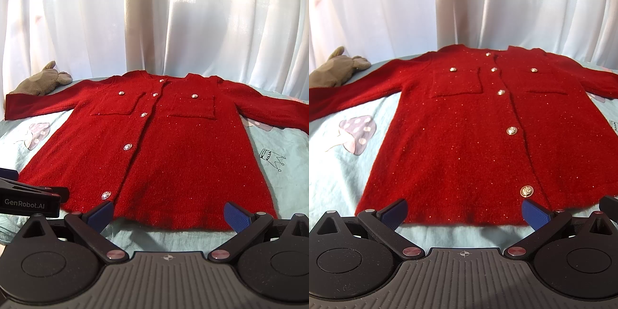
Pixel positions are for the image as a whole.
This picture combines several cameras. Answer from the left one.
Q1. Along the optical axis, what's the offset from the point at (227,103) to the point at (107,28)?
Options: 5.1 inches | 7.5 inches | 3.5 inches | 2.3 inches
A1. 5.1 inches

Q2. Looking at this photo, is the point at (71,44) or the point at (93,169) farther from where the picture was taken?
Options: the point at (71,44) | the point at (93,169)
A2. the point at (71,44)

Q3. Range to the point at (112,150)?
Options: 12.2 inches | 22.5 inches
A3. 12.2 inches

Q4. What distance is the grey toy at (42,80) from the camera at?
Options: 14.1 inches | 23.6 inches | 8.5 inches
A4. 23.6 inches

Q5. What distance is the point at (78,44) from the camera at?
Options: 23.8 inches | 8.1 inches | 16.6 inches | 11.6 inches
A5. 23.8 inches

Q6. Distance between the grey toy at (42,80) and the point at (78,44) please
Options: 8.4 inches | 12.3 inches
A6. 8.4 inches

Q7. How far off is the point at (33,78) from whoever took this picture?
Options: 12.2 inches | 23.2 inches | 44.1 inches
A7. 23.2 inches

